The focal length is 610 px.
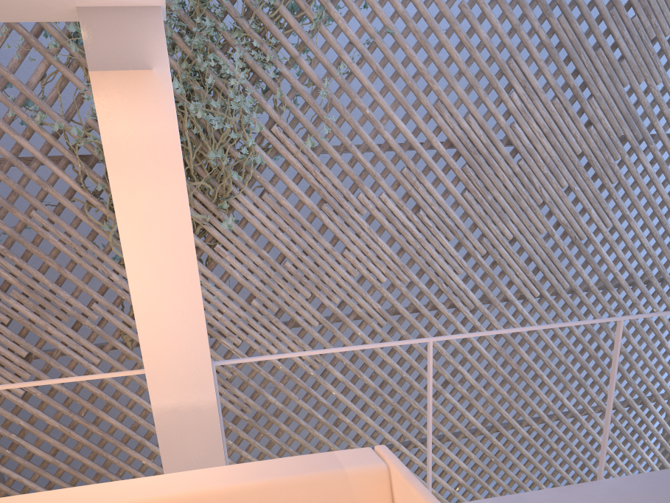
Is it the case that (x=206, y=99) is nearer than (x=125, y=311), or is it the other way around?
(x=206, y=99)

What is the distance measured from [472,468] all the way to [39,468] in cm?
245

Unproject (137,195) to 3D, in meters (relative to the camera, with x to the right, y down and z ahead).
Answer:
(-0.40, -0.10, 1.35)

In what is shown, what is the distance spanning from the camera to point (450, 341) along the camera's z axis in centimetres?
342

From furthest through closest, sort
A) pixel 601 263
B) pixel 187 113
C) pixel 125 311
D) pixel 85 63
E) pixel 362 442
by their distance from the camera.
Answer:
pixel 362 442 → pixel 125 311 → pixel 601 263 → pixel 187 113 → pixel 85 63

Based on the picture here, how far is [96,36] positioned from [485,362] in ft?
13.3

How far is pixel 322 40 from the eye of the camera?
4476mm

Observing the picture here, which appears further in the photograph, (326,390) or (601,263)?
(601,263)

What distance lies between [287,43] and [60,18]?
5.81ft

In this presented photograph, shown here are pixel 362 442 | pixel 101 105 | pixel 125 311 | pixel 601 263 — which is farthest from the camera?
pixel 362 442

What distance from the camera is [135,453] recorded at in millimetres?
2837

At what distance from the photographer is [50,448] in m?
4.08

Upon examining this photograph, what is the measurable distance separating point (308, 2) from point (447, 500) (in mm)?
2612

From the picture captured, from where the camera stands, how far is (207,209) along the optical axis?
3.02 m

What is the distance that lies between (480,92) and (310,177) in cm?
94

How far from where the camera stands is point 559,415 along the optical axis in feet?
12.2

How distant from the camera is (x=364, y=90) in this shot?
327 centimetres

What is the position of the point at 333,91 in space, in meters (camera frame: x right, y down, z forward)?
(-0.01, -0.93, 4.50)

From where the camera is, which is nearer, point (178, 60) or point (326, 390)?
point (178, 60)

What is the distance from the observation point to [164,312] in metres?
1.36

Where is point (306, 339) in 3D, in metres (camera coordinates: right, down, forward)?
(-0.20, 0.61, 4.51)

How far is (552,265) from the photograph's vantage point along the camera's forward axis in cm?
361

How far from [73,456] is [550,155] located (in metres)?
2.86
